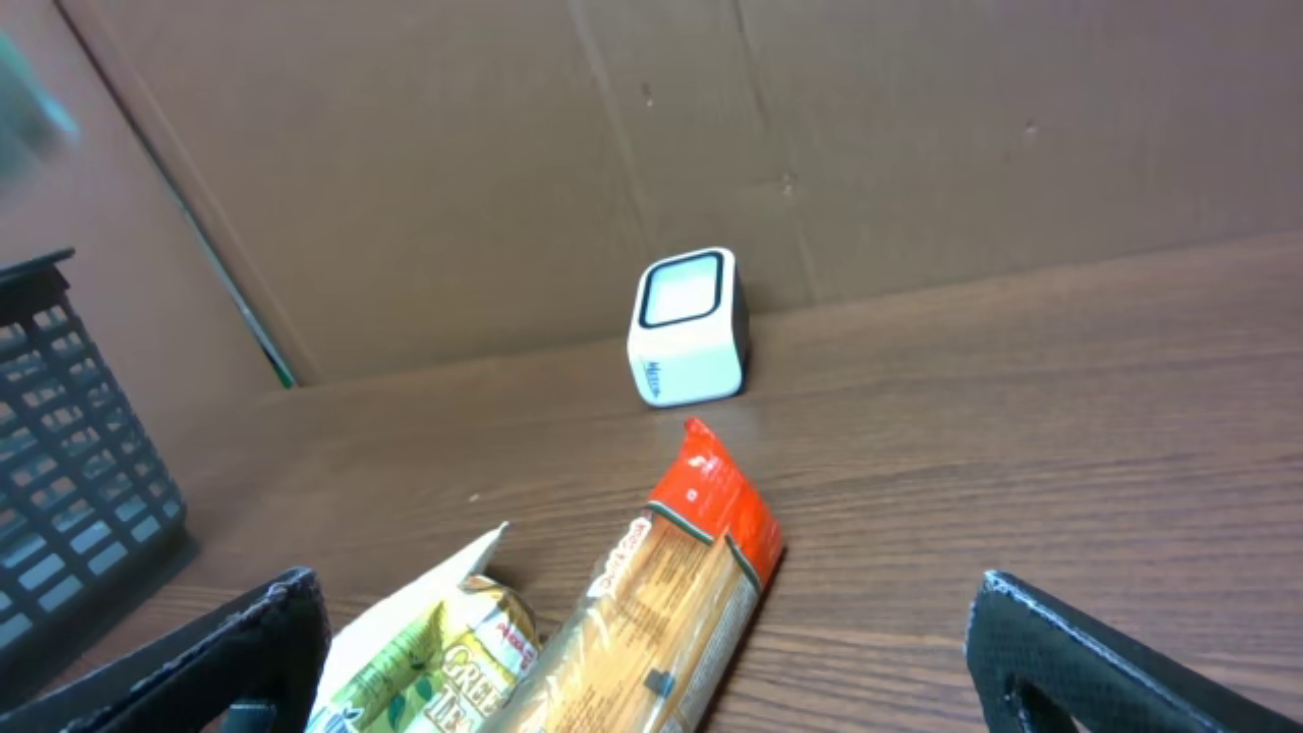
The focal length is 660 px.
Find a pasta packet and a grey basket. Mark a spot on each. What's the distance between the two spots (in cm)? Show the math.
Pasta packet: pixel (626, 674), depth: about 26.6 cm
Grey basket: pixel (92, 510), depth: about 52.5 cm
Difference in the image plane: about 43.6 cm
Depth difference = 52.5 - 26.6 = 25.9 cm
Total distance = sqrt(difference in the image plane^2 + depth difference^2) = sqrt(43.6^2 + 25.9^2) = 50.7 cm
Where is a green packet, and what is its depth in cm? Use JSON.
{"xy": [428, 662], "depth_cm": 31.4}
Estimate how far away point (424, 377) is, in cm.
84.3
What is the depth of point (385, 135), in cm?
74.5
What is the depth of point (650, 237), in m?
0.67
